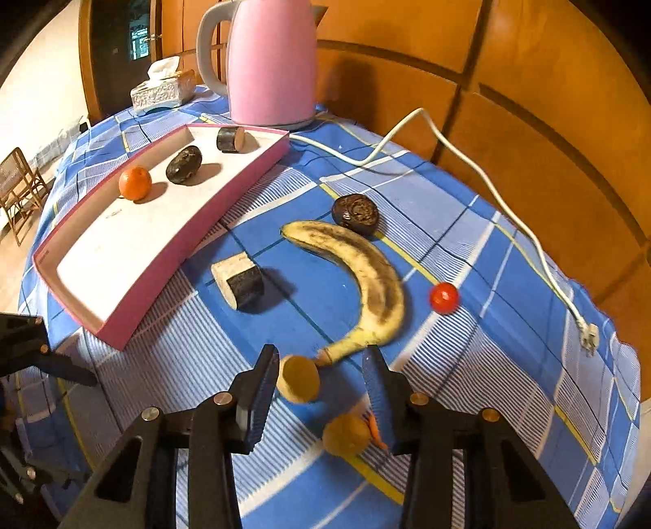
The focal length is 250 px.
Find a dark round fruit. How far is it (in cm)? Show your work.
Position in the image: (356, 214)
Edge pixels: (334, 202), (379, 223)
Apparent span = √((379 - 334)² + (223 - 202)²) = 50 px
True span ≈ 4.5 cm
Distance from the camera = focal length · true span / apparent span = 250 · 4.5 / 50 = 22.5 cm
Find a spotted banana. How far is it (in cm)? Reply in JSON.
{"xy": [366, 280], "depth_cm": 17.3}
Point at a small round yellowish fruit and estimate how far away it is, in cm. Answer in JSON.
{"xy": [299, 378], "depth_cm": 13.1}
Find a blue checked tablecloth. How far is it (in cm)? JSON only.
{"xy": [508, 325], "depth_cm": 18.9}
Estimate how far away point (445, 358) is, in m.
0.167
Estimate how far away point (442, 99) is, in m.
0.272
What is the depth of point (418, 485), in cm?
4.1
